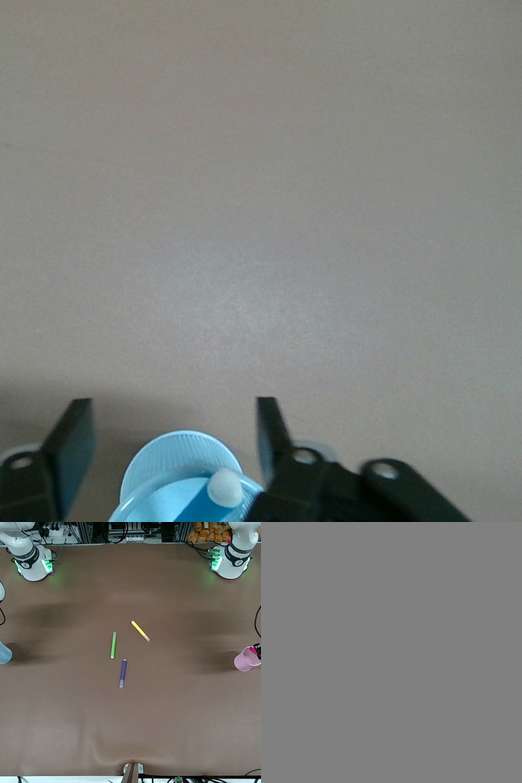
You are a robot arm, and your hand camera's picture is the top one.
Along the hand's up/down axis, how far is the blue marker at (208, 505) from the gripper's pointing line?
down 3.0 centimetres
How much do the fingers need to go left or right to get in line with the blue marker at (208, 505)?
right 1.3 centimetres
